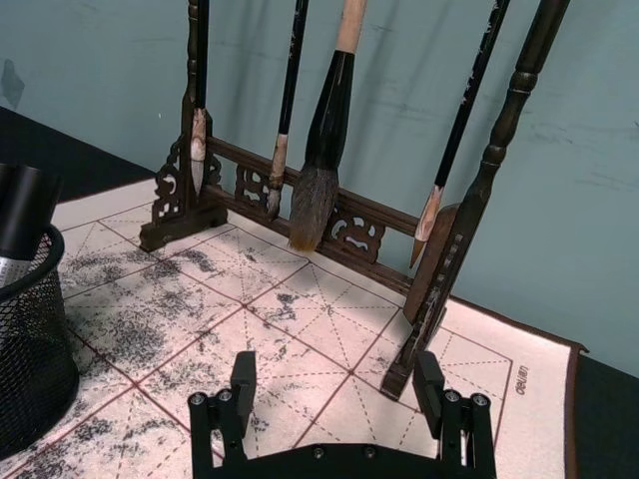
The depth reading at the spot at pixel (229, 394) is 138 millimeters.
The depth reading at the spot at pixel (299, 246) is 295 millimeters.
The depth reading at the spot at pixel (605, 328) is 330 millimeters.
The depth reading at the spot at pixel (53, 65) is 535 millimeters.
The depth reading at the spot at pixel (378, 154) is 379 millimeters.
